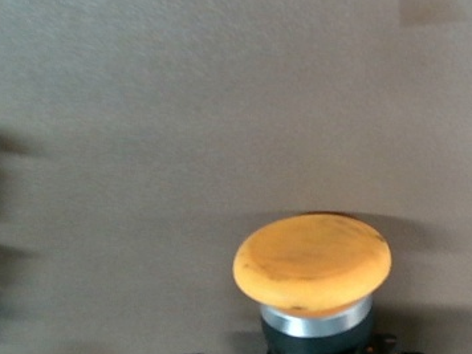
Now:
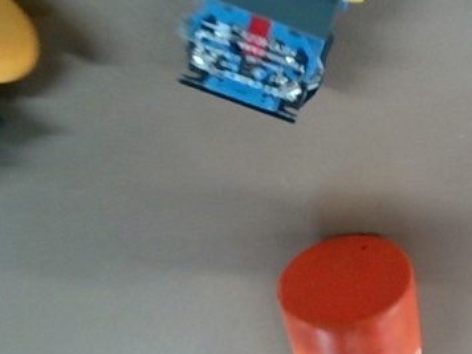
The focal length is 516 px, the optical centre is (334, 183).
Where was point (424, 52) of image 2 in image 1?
[42, 310]
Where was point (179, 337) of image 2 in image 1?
out of view
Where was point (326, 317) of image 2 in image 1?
out of view
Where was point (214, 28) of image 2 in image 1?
moved
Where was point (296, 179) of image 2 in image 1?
out of view
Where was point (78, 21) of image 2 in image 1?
out of view
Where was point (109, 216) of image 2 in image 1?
out of view
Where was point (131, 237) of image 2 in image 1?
out of view
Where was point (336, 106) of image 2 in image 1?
out of view
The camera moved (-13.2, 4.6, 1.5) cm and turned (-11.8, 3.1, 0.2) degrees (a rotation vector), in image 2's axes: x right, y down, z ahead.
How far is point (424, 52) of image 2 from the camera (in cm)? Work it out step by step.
Match in image 1: (42, 310)
Lens distortion: small
Corrected for the turn = (42, 310) rotated by (11.8, -3.1, -0.2) degrees = (13, 205)
Disparity in x = 13 − 424 = -411 px
Pixels from centre = 13 − 334 = -321 px
Depth = (focal length × move right − pixels from centre × move ahead) / disparity = (516 × (-13.2) − (-321) × 1.5) / (-411) = (-6811.2 − (-481.5)) / (-411) = -6329.7 / (-411) = 15.4 cm
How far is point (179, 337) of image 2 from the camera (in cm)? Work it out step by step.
Match in image 1: out of view, so can't triangulate
Estimated depth ≈ 22.5 cm
